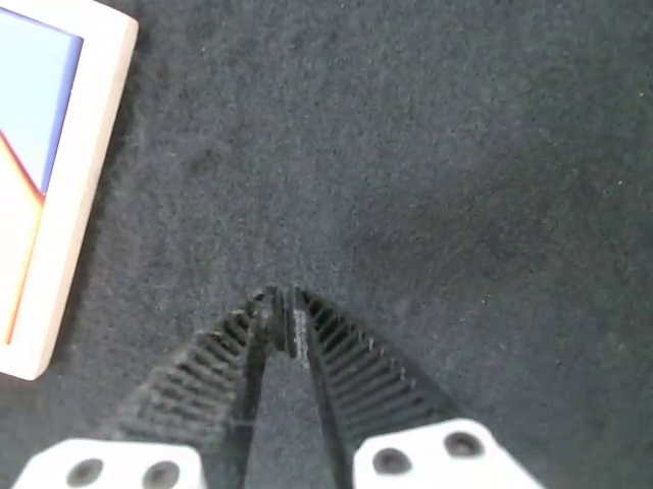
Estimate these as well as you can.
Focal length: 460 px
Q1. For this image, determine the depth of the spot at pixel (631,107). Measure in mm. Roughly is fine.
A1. 154 mm

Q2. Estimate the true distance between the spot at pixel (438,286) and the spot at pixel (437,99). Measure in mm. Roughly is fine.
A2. 64 mm

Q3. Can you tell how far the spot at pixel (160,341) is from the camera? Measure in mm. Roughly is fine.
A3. 166 mm

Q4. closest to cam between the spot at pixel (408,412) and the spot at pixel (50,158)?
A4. The spot at pixel (408,412)

